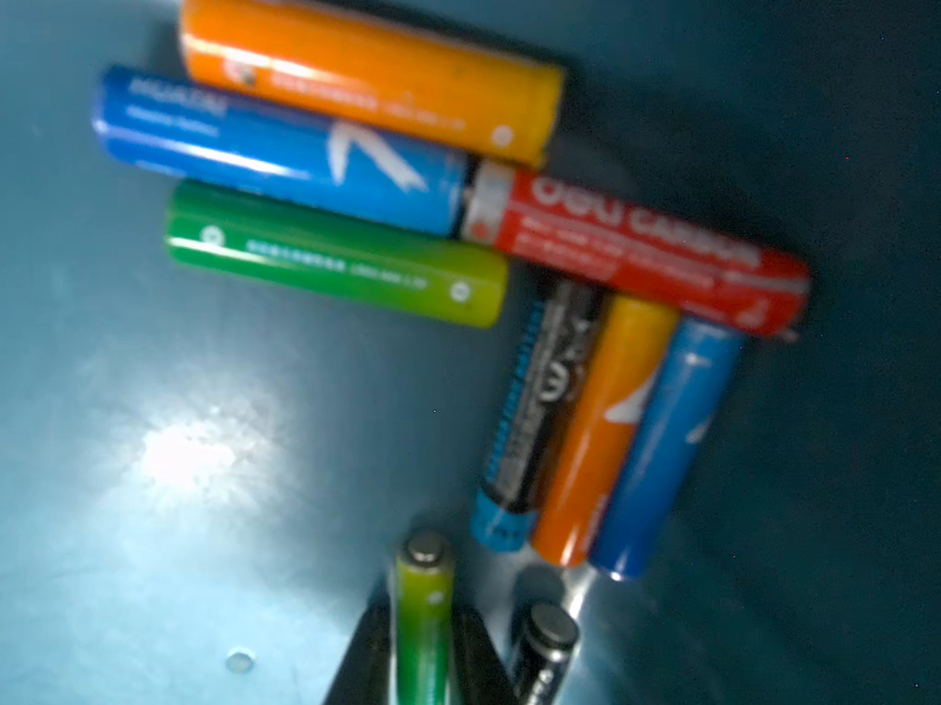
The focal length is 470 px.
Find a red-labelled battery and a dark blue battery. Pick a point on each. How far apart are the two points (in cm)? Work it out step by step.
Red-labelled battery: at (734, 282), depth ≈ 5.9 cm
Dark blue battery: at (182, 129), depth ≈ 5.6 cm
Difference across the image ≈ 7.0 cm
Depth difference = 5.9 - 5.6 = 0.3 cm
Total distance = √(difference across the image² + depth difference²) = √(7.0² + 0.3²) = 7.0 cm
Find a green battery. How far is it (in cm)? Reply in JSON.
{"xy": [423, 566], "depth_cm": 8.1}
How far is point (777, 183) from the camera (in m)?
0.065
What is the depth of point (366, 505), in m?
0.081
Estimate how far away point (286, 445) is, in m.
0.076
